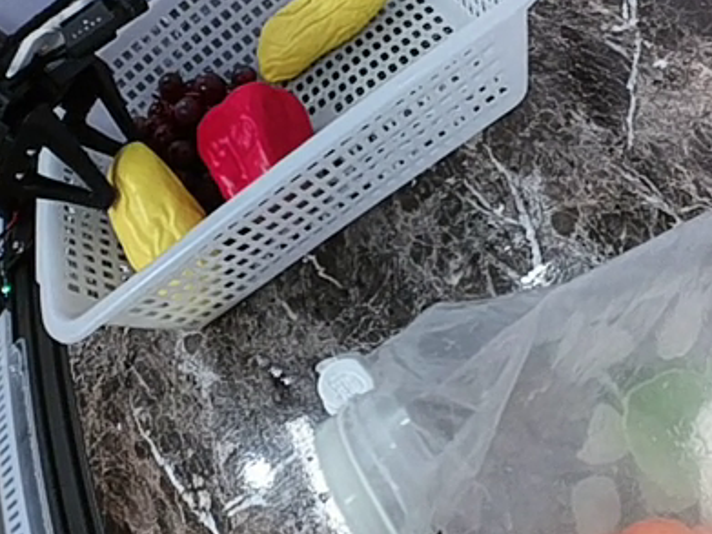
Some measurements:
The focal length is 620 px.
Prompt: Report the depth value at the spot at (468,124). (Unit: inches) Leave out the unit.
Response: 13.3

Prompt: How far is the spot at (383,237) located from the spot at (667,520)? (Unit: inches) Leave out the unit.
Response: 9.1

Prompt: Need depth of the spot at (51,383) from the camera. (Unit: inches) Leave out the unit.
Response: 19.1

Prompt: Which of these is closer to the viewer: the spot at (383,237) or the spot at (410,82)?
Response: spot at (410,82)

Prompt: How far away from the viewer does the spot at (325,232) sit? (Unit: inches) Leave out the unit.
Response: 14.9

